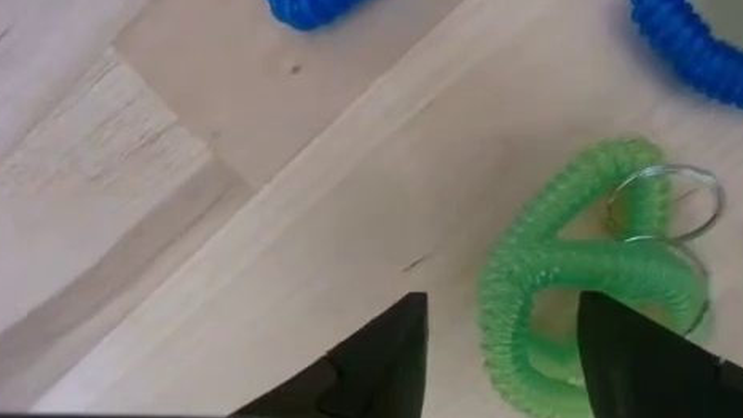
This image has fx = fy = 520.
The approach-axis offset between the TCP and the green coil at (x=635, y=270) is 0.8 cm.
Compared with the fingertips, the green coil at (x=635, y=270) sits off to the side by 3.3 cm to the right.
